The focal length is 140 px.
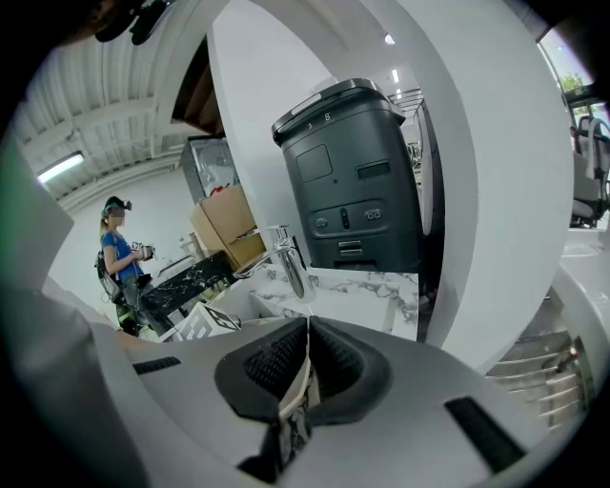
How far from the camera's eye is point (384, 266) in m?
0.578

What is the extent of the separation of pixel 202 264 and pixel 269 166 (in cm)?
68.3

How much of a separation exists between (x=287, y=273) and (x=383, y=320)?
20.0 cm

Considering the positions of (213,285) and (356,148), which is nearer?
(356,148)

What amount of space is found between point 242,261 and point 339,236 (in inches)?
22.41

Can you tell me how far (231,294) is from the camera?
1.245ft

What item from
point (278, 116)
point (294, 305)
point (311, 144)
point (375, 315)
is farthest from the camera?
point (278, 116)

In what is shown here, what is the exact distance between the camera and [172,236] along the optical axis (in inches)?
81.36

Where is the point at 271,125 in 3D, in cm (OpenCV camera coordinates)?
(-24.1, -80.2, 79.1)

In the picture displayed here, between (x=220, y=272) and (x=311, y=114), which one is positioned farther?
(x=220, y=272)

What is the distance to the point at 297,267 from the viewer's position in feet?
0.943

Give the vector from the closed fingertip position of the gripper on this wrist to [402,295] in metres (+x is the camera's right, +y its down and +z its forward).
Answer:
(0.153, 0.026, 0.084)

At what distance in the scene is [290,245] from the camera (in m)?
0.274

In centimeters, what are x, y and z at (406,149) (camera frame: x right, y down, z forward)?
(38.1, -36.6, 42.7)

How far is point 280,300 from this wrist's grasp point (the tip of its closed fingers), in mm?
254

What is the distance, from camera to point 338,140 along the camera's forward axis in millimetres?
465

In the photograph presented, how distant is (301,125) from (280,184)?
1.332ft

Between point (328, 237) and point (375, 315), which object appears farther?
point (328, 237)

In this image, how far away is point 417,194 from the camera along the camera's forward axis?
484mm

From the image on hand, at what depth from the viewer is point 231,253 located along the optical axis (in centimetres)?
74.9

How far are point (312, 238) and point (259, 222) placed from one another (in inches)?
12.86

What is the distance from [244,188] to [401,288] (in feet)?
2.795

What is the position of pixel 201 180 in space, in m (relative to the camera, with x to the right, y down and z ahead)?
(-1.093, -0.664, 1.226)

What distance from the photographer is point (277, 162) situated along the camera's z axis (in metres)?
0.843

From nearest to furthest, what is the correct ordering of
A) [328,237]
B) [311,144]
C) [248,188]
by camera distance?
[311,144] → [328,237] → [248,188]

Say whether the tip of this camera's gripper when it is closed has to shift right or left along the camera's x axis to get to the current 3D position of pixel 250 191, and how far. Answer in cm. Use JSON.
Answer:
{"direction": "left", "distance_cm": 30.8}

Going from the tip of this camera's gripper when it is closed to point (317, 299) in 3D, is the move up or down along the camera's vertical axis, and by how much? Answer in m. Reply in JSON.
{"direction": "down", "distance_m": 0.069}
